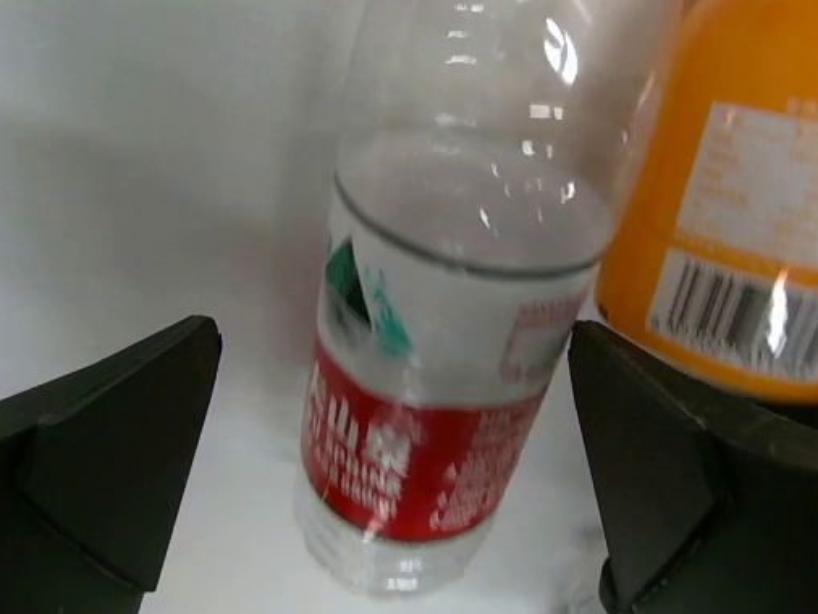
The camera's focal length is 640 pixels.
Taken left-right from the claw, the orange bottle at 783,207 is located 0.076 m to the right.
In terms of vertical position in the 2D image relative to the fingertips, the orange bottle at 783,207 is further up.
